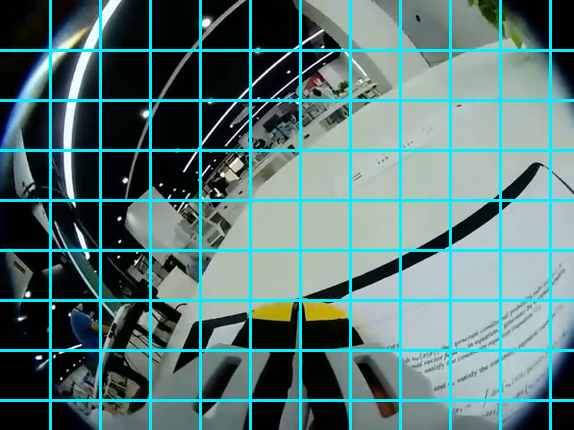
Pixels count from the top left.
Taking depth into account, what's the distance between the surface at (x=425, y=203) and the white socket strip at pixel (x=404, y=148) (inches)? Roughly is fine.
Roughly 5 in in a straight line.
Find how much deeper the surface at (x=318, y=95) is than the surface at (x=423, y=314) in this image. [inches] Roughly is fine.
It's 138 in farther away.
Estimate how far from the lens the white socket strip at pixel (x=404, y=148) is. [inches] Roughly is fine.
The camera is 8 in from the white socket strip at pixel (x=404, y=148).
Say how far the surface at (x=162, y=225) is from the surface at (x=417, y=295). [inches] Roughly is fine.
approx 182 in
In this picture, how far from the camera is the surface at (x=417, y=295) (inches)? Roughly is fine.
The camera is 3 in from the surface at (x=417, y=295).
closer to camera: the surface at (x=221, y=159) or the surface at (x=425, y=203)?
The closer one is the surface at (x=425, y=203).
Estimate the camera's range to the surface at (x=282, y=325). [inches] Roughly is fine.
The camera is 3 in from the surface at (x=282, y=325).
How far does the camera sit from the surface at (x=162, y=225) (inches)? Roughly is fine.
I'd say 140 in.
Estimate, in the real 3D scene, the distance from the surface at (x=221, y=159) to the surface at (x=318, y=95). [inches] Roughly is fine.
About 131 in apart.
